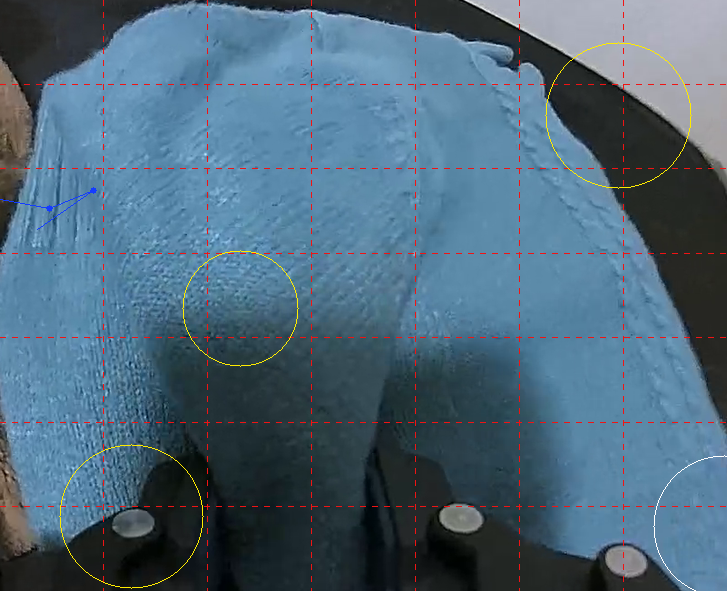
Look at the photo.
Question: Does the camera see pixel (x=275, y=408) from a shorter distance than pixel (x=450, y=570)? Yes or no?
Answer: No.

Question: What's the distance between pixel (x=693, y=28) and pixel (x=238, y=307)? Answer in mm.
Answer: Around 1240 mm.

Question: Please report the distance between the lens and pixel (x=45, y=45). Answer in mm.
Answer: Around 207 mm.

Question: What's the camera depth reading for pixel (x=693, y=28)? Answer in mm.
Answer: Around 952 mm.

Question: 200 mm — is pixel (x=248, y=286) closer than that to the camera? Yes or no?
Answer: Yes.

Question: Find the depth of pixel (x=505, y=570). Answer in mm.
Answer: Around 71 mm.

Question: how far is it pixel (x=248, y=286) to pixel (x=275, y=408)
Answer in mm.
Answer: Around 26 mm.

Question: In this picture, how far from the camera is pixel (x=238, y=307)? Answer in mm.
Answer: Around 112 mm.

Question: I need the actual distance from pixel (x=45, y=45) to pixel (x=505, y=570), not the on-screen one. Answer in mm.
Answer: Around 257 mm.

